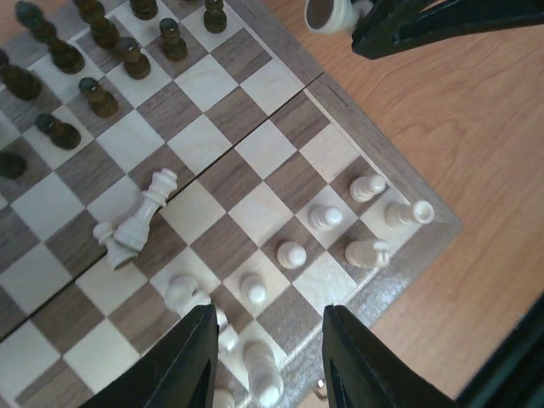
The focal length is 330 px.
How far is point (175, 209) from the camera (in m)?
0.202
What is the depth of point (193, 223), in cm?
20.3
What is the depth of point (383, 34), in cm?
12.4
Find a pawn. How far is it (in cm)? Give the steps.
Pixel: (174, 47)
Opposite edges: (163, 20), (179, 60)
Apparent size = sqrt((179 - 163)**2 + (60 - 20)**2) = 43 px
True size ~ 2.6 cm
Depth = focal length * true size / apparent size = 330 * 2.6 / 43 = 20.0 cm
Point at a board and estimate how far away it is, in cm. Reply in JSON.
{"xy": [263, 140], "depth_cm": 21.5}
